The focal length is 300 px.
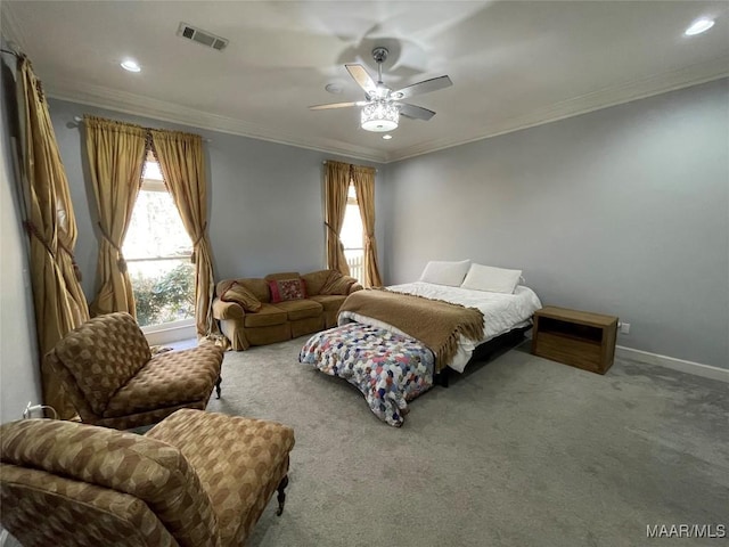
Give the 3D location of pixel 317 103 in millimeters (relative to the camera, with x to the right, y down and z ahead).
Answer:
(-558, -2009, 3580)

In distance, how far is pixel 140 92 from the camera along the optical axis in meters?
3.29

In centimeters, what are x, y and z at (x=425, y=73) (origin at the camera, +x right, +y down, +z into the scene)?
(59, -193, 293)

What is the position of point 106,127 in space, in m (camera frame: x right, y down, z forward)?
(-2.79, -1.58, 3.29)

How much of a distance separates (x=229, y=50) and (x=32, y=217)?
195 centimetres

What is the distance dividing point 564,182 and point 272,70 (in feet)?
11.6

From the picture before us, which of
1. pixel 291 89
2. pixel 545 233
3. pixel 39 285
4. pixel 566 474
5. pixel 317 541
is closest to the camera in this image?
pixel 317 541

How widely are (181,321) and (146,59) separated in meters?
2.93

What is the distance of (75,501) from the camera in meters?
0.72

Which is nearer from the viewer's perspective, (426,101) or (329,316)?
(426,101)

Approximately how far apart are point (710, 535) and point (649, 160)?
3233mm

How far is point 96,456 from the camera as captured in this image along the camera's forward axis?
75 cm

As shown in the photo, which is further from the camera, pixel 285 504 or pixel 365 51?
pixel 365 51

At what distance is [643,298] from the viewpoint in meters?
3.27

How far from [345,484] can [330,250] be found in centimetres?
393

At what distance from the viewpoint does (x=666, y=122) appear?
3033 mm

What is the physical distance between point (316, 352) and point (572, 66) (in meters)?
3.62

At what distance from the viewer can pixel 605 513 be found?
1.55 metres

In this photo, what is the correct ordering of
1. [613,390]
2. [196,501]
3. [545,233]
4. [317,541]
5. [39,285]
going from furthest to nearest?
[545,233] > [613,390] > [39,285] > [317,541] > [196,501]

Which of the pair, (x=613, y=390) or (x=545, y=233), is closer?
(x=613, y=390)

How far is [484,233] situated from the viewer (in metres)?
4.59

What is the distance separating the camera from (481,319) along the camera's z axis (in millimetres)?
2992

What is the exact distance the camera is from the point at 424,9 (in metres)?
2.09
